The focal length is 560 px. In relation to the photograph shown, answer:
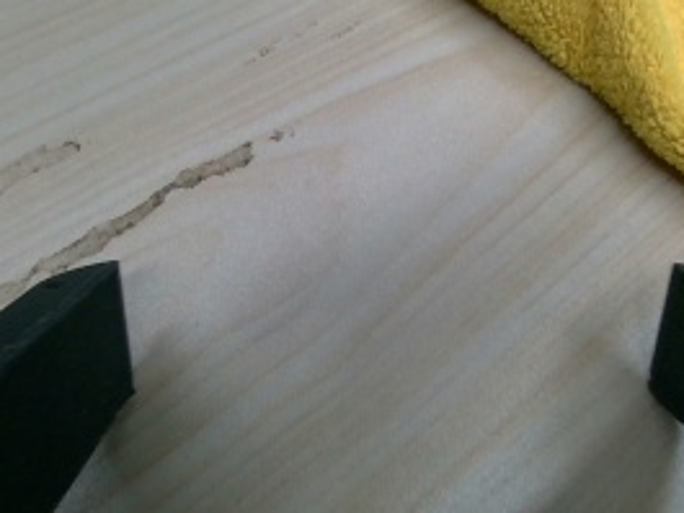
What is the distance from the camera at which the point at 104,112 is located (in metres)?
0.123

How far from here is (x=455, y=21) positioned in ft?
0.447

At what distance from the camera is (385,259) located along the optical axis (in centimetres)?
10.8

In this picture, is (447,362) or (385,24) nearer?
(447,362)

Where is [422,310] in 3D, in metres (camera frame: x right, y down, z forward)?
(0.015, 0.010, 0.104)

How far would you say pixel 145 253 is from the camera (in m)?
0.108

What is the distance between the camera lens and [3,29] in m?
0.134

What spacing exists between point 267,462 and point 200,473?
1.1 centimetres

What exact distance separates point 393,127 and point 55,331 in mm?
81

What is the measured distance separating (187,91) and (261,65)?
0.72 inches

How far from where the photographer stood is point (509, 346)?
0.331ft

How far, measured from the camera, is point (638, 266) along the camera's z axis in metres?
0.108

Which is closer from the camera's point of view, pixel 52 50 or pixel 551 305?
pixel 551 305

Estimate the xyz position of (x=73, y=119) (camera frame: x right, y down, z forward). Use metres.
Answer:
(-0.059, -0.030, 0.122)

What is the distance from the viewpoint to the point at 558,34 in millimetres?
128

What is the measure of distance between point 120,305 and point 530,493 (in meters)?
0.071

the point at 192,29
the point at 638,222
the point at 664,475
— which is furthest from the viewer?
the point at 192,29

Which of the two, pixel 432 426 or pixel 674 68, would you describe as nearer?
pixel 432 426

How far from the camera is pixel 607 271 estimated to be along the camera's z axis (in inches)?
4.23

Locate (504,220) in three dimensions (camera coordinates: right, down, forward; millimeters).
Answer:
(33, -7, 112)

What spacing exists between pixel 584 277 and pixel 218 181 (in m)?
0.075

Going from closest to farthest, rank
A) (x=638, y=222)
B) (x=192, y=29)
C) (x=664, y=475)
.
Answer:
1. (x=664, y=475)
2. (x=638, y=222)
3. (x=192, y=29)
